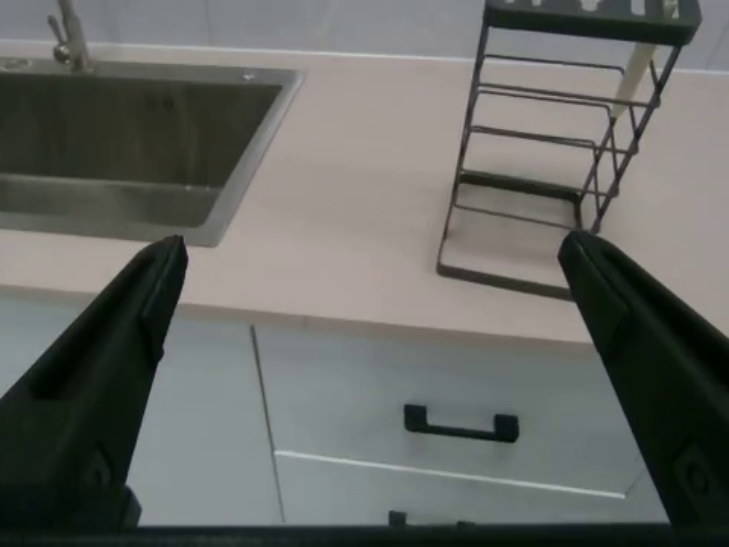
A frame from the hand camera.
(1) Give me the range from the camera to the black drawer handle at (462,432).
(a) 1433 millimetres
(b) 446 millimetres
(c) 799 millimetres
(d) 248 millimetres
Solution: (b)
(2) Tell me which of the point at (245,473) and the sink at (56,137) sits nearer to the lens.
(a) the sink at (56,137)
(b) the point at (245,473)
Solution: (b)
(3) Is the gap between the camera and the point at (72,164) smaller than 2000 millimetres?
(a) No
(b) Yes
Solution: (b)
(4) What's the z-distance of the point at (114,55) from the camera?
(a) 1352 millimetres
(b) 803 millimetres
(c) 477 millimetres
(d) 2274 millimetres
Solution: (b)
